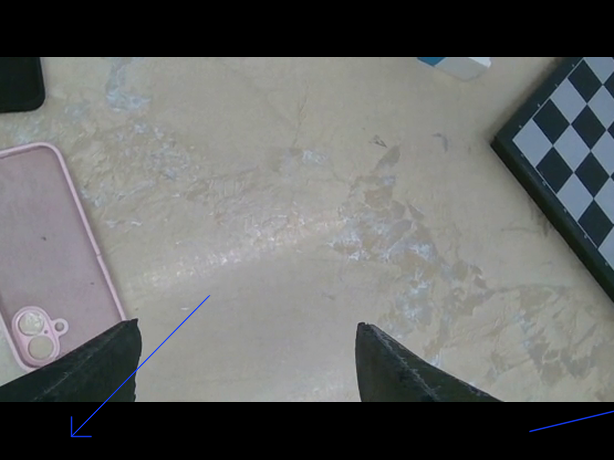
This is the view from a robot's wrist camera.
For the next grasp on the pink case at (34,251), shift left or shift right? Left.
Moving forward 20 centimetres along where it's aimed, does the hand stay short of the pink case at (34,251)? No.
